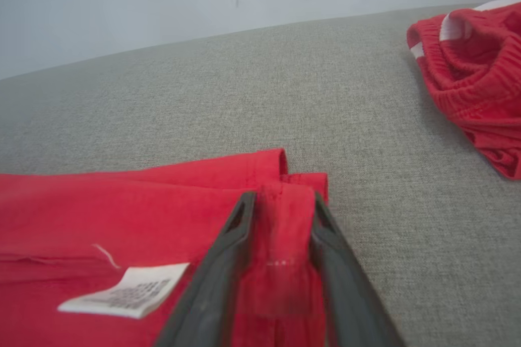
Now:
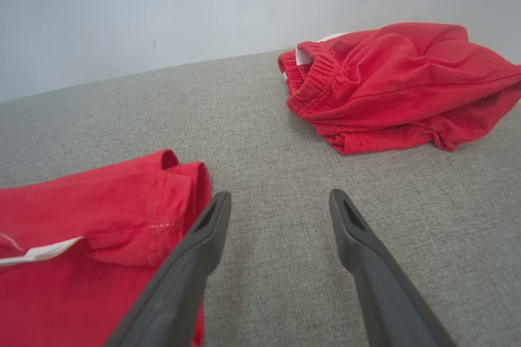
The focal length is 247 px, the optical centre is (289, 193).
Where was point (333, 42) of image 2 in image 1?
[506, 13]
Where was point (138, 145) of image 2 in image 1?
[235, 129]
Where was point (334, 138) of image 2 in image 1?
[497, 154]
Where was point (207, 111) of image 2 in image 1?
[312, 91]
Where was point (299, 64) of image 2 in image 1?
[443, 38]
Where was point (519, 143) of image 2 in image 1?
out of view
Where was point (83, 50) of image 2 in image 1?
[166, 4]
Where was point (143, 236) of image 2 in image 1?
[264, 275]
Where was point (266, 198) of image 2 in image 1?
[400, 228]
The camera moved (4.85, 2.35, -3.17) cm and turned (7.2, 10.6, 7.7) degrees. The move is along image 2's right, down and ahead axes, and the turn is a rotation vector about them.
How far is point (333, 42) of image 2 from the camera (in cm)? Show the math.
Match in image 1: (506, 13)
Lens distortion: too large to triangulate
Depth by eye ≈ 20.2 cm
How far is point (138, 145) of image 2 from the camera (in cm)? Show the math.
Match in image 1: (235, 129)
Lens distortion: small
With the camera's turn undone = (235, 129) rotated by (-7.2, -10.6, -7.7) degrees = (180, 169)
Shift in x = 180 - 138 = 42 px
Pixels from centre = 180 - 289 = -109 px
Depth = (focal length × move right - pixels from centre × move ahead) / shift = (247 × 4.85 - (-109) × (-3.17)) / 42 = (1197.95 - 345.53) / 42 = 852.42 / 42 = 20.3 cm
